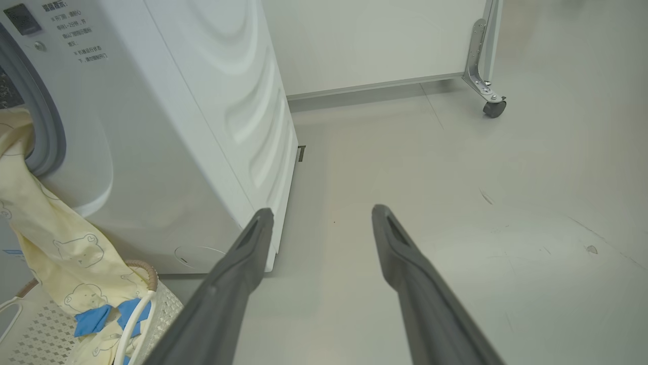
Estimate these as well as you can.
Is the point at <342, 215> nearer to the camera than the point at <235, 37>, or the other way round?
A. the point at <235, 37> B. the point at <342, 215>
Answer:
A
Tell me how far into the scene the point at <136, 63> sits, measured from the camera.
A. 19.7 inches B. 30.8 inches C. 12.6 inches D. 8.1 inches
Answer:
D
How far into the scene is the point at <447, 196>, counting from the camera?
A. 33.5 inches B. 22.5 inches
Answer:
B
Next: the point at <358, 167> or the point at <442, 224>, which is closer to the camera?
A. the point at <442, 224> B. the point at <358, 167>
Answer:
A
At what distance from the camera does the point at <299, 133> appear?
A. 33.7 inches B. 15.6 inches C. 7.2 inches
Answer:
A
